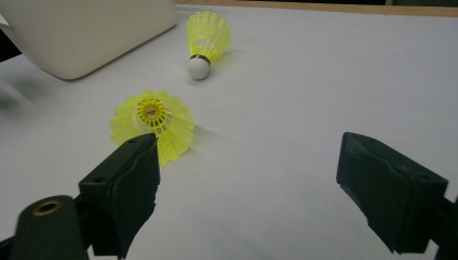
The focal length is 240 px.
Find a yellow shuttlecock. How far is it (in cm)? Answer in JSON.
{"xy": [151, 113], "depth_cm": 22.1}
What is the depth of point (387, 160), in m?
0.071
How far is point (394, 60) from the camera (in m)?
0.263
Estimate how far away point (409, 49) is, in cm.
27.4
